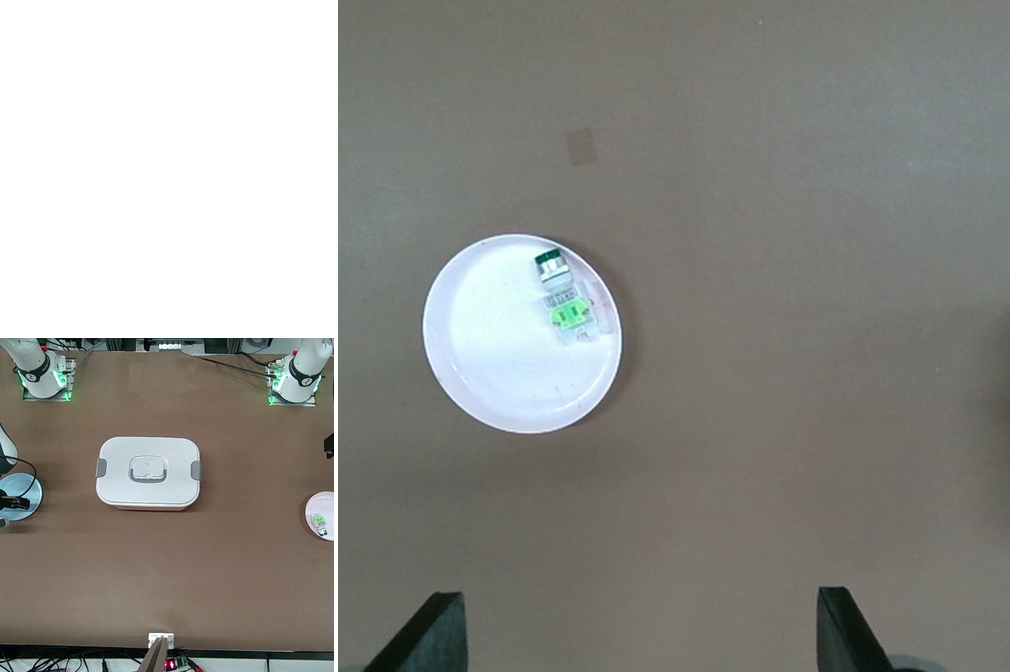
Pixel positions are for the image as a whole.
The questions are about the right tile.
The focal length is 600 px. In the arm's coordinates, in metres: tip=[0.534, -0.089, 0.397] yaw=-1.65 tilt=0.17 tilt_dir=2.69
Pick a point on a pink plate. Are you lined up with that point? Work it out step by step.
Pink plate: at (503, 378)
Where the gripper would land: (698, 338)
Gap right in the image: about -0.188 m
Gap up in the image: about -0.036 m
Image right, in the arm's axes = (cos(yaw), sin(yaw)) = (cos(-1.65), sin(-1.65)) = (-0.079, -0.997)
Image up, in the arm's axes = (-sin(yaw), cos(yaw)) = (0.997, -0.079)
Move = gap right * image right + gap up * image up = -0.188 * (-0.079, -0.997) + (-0.036) * (0.997, -0.079) = (-0.021, 0.190) m
Target = tip + move = (0.534, -0.089) + (-0.021, 0.190) = (0.513, 0.101) m
Length of the move = sqrt((-0.021)^2 + 0.190^2) = 0.191 m
Lined up (within 0.02 m)? 0.191 >= 0.02, so no
